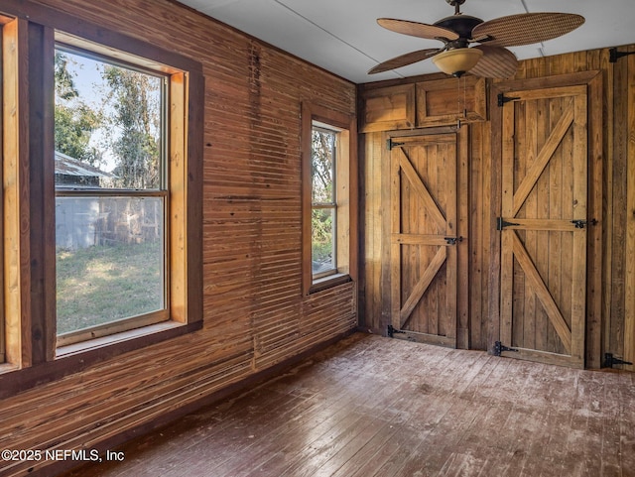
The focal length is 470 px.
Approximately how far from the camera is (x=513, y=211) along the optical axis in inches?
175

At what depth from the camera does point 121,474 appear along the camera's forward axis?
8.06ft

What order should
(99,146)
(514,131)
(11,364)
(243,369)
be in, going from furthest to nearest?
(514,131), (243,369), (99,146), (11,364)

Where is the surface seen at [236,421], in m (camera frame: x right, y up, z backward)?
(-0.53, -1.21, -3.08)

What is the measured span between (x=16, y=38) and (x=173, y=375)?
2.12 meters

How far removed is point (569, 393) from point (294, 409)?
83.5 inches

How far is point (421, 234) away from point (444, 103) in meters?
1.36

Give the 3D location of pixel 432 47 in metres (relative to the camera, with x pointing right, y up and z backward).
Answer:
(0.98, 1.64, -4.00)

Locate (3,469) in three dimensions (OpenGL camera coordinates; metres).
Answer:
(-1.49, -1.09, -2.21)

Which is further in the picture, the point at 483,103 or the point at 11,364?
the point at 483,103

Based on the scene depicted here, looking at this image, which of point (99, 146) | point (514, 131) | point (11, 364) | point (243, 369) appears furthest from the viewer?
point (514, 131)

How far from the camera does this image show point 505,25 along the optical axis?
7.99 feet

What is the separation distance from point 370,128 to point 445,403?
305 cm

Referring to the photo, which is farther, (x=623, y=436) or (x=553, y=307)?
(x=553, y=307)

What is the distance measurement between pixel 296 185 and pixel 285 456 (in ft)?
7.84

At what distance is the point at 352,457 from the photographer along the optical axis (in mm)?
2648

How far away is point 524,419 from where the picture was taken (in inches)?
123

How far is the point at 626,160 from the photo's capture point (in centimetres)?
403

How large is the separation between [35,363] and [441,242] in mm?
3735

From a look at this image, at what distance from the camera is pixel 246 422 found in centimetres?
307

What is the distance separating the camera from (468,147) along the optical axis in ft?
15.4

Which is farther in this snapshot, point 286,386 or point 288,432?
point 286,386

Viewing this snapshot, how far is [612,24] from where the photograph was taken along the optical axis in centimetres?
348
